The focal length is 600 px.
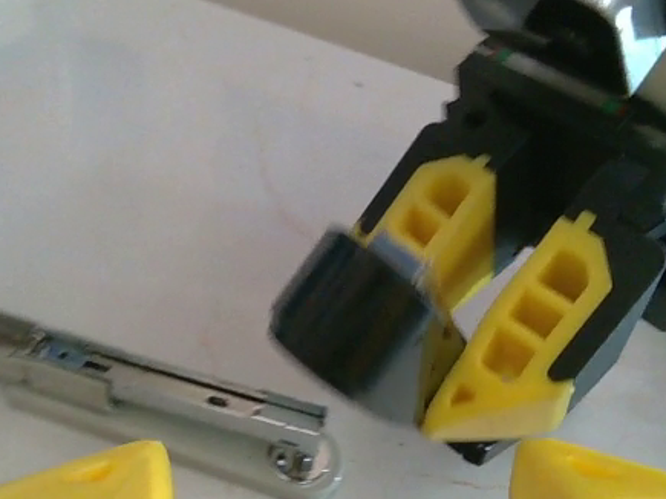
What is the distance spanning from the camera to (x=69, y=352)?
0.261 m

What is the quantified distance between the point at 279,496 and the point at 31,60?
16.06 inches

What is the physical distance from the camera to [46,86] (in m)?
0.460

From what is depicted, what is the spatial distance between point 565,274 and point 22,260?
29.3 cm

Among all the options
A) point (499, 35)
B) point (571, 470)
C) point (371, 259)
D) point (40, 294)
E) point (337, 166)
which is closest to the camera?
point (571, 470)

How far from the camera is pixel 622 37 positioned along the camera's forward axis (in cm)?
10.4

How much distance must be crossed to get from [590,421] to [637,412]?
34 millimetres

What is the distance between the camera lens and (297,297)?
0.352ft

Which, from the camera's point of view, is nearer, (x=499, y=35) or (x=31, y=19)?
(x=499, y=35)

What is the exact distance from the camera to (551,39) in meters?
0.128

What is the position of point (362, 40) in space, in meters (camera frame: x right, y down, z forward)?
(0.033, -0.237, 0.680)

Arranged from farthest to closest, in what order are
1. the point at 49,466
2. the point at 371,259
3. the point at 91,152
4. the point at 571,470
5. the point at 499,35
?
the point at 91,152 > the point at 49,466 > the point at 499,35 > the point at 371,259 > the point at 571,470

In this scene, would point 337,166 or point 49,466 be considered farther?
point 337,166

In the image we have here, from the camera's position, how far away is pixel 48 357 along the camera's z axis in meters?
0.257

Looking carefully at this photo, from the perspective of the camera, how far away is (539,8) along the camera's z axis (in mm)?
115

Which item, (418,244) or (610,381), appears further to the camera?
(610,381)

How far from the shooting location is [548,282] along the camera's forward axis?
0.147m

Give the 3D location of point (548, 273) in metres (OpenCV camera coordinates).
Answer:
(0.052, 0.006, 0.145)

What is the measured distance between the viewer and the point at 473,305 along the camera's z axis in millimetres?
370

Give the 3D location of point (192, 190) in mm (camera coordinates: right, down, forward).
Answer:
(-94, -40, 404)

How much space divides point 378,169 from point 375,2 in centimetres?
27.4

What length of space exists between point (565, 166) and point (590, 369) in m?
0.056
